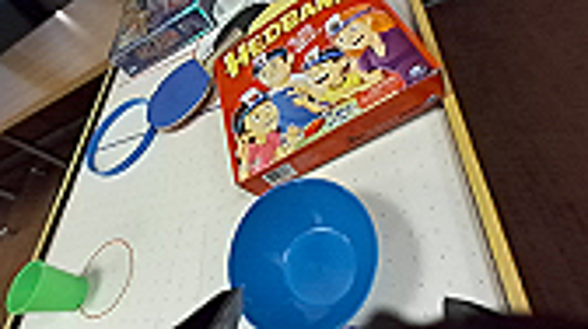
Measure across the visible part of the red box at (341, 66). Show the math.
Physical size ~ 27.5 cm
Edges: (224, 125), (412, 31)
Size in pixels = sqrt((412 - 224)**2 + (125 - 31)**2) = 210 px
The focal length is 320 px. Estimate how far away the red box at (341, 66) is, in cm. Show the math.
Distance from the camera = focal length * physical size / size in pixels = 320 * 27.5 / 210 = 41.9 cm
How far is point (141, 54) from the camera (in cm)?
79.4
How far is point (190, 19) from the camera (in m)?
0.730
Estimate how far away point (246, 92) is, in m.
0.474
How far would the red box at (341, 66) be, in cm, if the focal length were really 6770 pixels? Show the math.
Distance from the camera = focal length * physical size / size in pixels = 6770 * 27.5 / 210 = 886.5 cm
